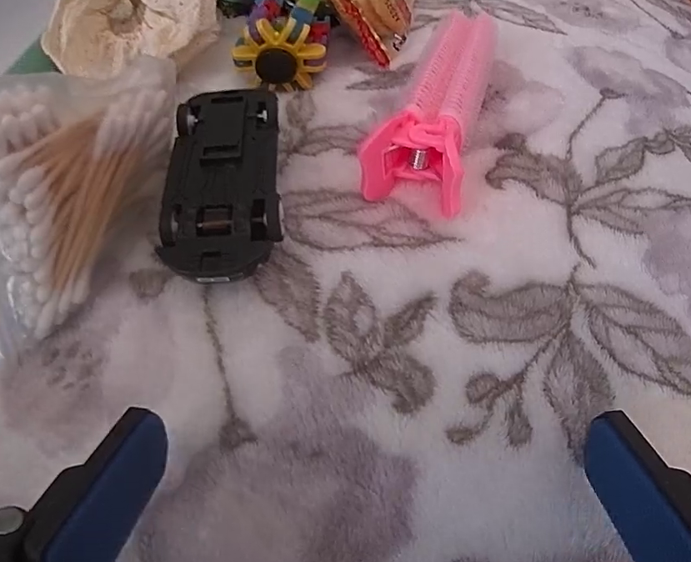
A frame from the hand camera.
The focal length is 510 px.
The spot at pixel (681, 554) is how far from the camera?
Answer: 0.060 m
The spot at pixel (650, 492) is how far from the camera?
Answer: 0.074 m
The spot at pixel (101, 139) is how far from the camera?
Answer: 0.132 m
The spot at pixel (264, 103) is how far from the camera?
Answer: 0.163 m
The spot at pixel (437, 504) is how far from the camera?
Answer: 0.111 m
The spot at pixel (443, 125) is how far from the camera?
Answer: 0.155 m
